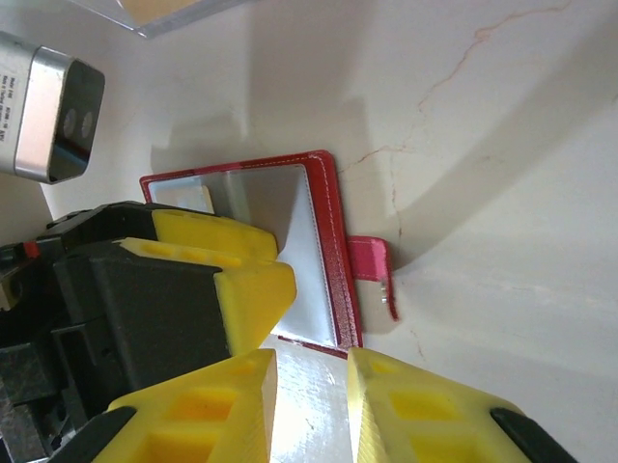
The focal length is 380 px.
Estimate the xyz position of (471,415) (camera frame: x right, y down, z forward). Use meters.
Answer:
(0.027, 0.030, 0.061)

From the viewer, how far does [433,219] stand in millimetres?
147

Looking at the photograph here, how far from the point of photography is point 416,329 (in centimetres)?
16.8

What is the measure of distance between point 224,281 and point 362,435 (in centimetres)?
6.6

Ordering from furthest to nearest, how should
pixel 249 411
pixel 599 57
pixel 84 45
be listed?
1. pixel 84 45
2. pixel 599 57
3. pixel 249 411

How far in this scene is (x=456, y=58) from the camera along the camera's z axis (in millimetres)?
124

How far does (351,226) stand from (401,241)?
2.4 cm

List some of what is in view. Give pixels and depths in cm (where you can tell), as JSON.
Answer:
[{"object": "credit cards", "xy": [164, 10]}, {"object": "table", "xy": [484, 116], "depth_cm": 12.4}]

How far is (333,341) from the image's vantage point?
198 mm

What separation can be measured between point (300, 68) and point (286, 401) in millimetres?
202

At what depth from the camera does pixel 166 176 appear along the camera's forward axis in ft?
0.78

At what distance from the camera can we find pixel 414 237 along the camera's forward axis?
154 mm

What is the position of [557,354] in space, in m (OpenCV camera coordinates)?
(0.090, 0.044, 0.135)

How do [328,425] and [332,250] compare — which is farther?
[328,425]

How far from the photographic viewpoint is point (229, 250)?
0.19m

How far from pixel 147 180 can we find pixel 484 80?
21.1cm

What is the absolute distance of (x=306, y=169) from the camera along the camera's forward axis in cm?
17.2
